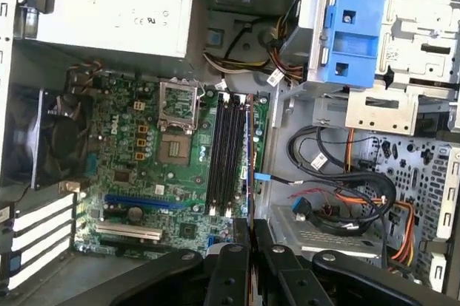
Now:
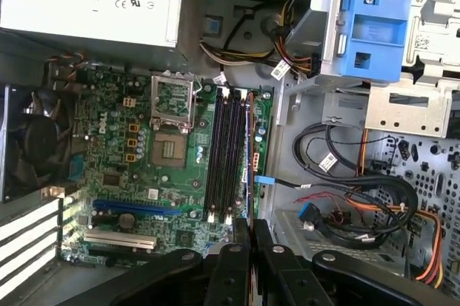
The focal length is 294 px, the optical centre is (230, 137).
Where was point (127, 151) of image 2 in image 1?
[137, 150]
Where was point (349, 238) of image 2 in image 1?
[336, 226]
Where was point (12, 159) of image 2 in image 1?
[42, 152]
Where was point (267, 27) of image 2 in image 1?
[263, 39]
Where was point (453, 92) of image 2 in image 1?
[419, 96]
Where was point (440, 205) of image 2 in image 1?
[415, 197]
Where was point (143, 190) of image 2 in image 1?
[150, 186]
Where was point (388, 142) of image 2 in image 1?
[373, 143]
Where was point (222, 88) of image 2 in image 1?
[223, 93]
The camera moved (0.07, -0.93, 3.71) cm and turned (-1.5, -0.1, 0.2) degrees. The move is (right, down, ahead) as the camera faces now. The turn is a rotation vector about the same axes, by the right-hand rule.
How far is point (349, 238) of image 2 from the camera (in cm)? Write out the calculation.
Match in image 1: (336, 226)
Lens distortion: small
Corrected for the turn = (336, 226) rotated by (1.5, 0.1, -0.2) degrees = (336, 217)
Disparity in y = 217 − 238 = -21 px
Pixels from centre = 217 − 137 = 80 px
Depth = (focal length × move down − pixels from centre × move ahead) / disparity = (294 × (-0.93) − 80 × 3.71) / (-21) = (-273.42 − 296.8) / (-21) = -570.22 / (-21) = 27.2 cm
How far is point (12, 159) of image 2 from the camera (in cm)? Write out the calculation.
Match in image 1: (42, 152)
Lens distortion: small
Corrected for the turn = (42, 152) rotated by (1.5, 0.1, -0.2) degrees = (43, 145)
Disparity in x = 43 − 12 = 31 px
Pixels from centre = 43 − 230 = -187 px
Depth = (focal length × move right − pixels from centre × move ahead) / disparity = (294 × 0.07 − (-187) × 3.71) / 31 = (20.58 − (-693.77)) / 31 = 714.35 / 31 = 23.0 cm
